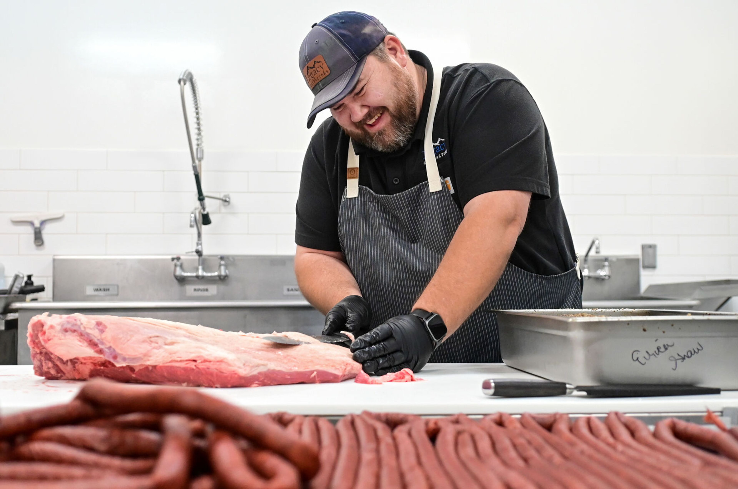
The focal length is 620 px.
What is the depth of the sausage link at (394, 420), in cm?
95.3
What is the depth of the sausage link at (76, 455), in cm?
66.1
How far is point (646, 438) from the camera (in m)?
0.834
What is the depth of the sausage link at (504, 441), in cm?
82.2
